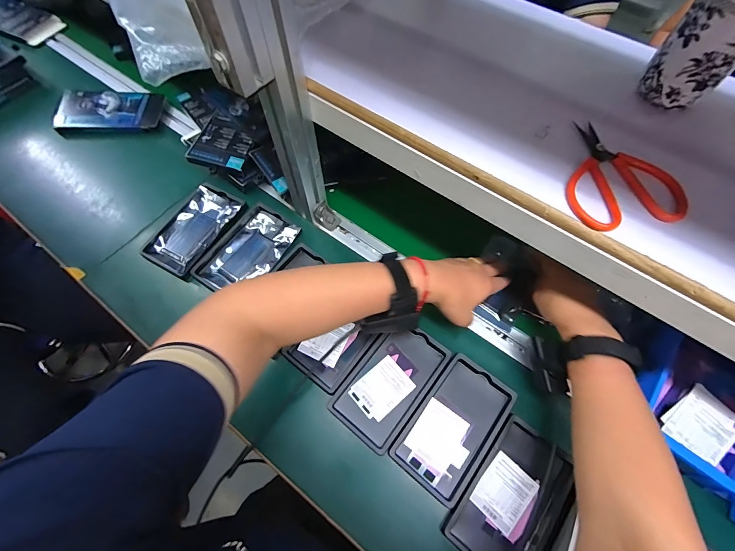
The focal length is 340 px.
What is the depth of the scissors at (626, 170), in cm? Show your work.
Edges: (574, 127), (688, 201)
Actual size parallel to the image plane: about 12.6 cm
Apparent size = sqrt((688 - 574)^2 + (201 - 127)^2) = 136 px
Distance from the camera = focal length * actual size / apparent size = 340 * 12.6 / 136 = 31.5 cm
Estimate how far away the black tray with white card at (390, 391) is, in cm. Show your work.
Edges: (426, 334), (355, 432)
Actual size parallel to the image plane: about 16.1 cm
Apparent size = sqrt((426 - 355)^2 + (432 - 334)^2) = 121 px
Distance from the camera = focal length * actual size / apparent size = 340 * 16.1 / 121 = 45.2 cm
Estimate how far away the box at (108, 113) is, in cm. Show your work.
Edges: (55, 111), (163, 110)
Actual size parallel to the image plane: about 21.1 cm
Apparent size = sqrt((163 - 55)^2 + (111 - 110)^2) = 108 px
Distance from the camera = focal length * actual size / apparent size = 340 * 21.1 / 108 = 66.4 cm
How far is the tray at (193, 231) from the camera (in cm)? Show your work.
Edges: (226, 194), (161, 266)
Actual size parallel to the image plane: about 15.9 cm
Apparent size = sqrt((226 - 161)^2 + (266 - 194)^2) = 97 px
Distance from the camera = focal length * actual size / apparent size = 340 * 15.9 / 97 = 55.7 cm
